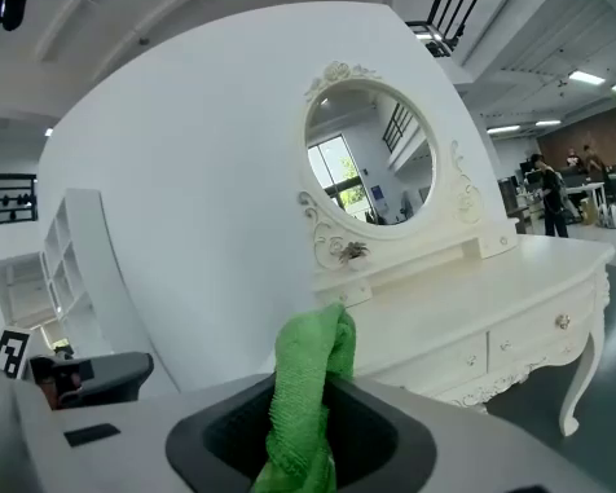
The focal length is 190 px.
- nearest pick (the spot at pixel (149, 298), the spot at pixel (219, 152)): the spot at pixel (219, 152)
- the spot at pixel (272, 106) distance to camera: 73.3 cm
- the spot at pixel (246, 175) camera depth: 76.7 cm
